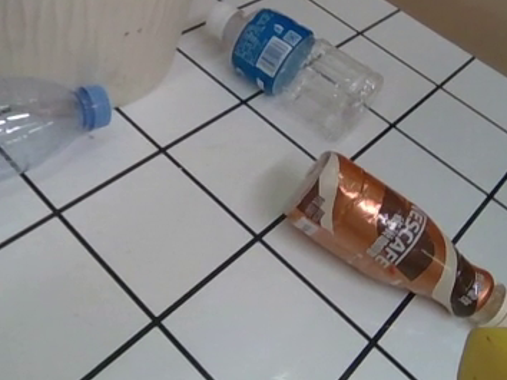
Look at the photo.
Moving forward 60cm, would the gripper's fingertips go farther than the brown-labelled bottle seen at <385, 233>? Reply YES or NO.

YES

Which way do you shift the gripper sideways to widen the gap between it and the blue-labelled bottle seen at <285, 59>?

left

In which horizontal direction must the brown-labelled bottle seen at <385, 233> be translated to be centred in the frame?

left

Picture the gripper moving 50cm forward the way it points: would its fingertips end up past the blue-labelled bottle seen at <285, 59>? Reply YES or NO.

YES

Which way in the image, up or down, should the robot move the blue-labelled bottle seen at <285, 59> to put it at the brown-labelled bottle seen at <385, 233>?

down

